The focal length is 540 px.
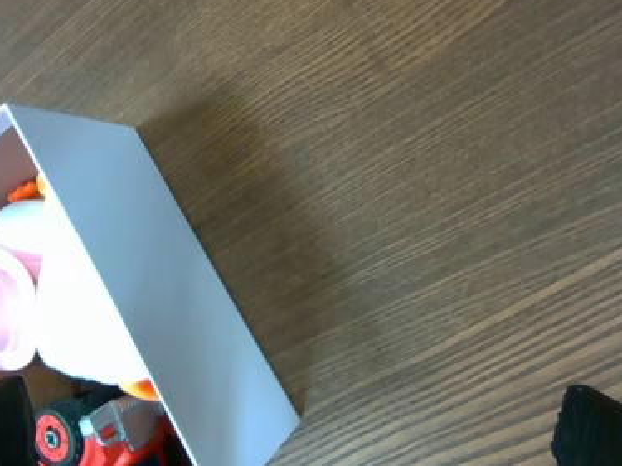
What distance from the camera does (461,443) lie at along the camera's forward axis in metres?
0.27

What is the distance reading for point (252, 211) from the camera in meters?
0.29

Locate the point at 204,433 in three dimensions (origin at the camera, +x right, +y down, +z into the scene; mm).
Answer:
(-42, 80, 217)

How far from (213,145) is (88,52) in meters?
0.10

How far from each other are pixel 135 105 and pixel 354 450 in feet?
0.74

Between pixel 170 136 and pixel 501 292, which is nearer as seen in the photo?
pixel 501 292

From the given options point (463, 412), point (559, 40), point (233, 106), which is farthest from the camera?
point (233, 106)

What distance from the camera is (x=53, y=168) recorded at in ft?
0.74

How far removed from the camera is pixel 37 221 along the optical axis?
0.882 ft

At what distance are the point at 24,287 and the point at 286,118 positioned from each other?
15.7 cm

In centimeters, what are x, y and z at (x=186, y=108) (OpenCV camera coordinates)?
(-7.0, -7.0, 30.0)

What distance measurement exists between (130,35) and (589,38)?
0.24m

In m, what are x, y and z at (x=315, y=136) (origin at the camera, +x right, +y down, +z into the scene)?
(0.002, -0.050, 0.278)

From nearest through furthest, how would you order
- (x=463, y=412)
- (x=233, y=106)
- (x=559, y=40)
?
(x=559, y=40) → (x=463, y=412) → (x=233, y=106)

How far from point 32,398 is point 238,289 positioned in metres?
0.12

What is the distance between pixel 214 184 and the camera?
297 mm

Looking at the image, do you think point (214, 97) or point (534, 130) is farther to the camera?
point (214, 97)

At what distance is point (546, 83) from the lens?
243mm

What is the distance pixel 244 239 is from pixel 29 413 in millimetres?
201

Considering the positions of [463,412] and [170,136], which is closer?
[463,412]

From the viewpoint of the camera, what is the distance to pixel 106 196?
246 millimetres

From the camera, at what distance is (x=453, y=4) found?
0.828 ft

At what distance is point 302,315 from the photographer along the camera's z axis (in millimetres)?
286
